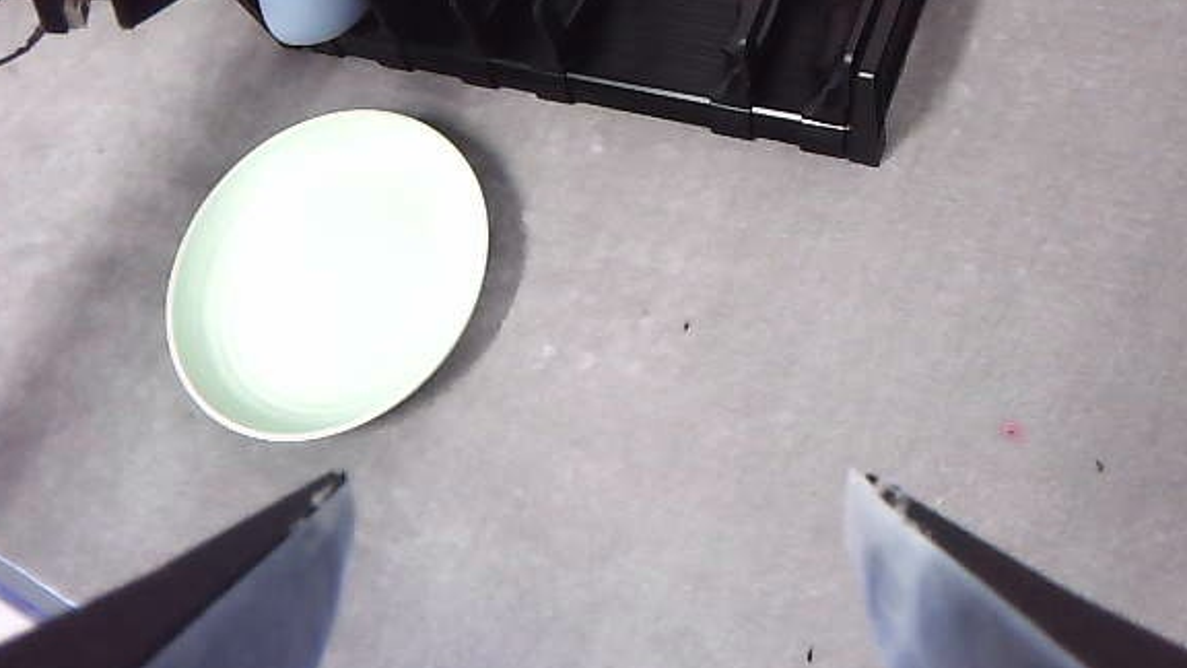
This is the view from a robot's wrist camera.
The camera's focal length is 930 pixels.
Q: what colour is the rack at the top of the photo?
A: the rack at the top is black.
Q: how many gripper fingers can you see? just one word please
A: two
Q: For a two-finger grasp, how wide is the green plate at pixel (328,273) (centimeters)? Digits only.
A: 20.3
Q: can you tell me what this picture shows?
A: it shows a pale round dish on a grey surface near a black rack, with two gripper fingers poking in from the bottom.
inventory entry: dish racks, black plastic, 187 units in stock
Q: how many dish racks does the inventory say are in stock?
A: the inventory lists 187 units in stock.
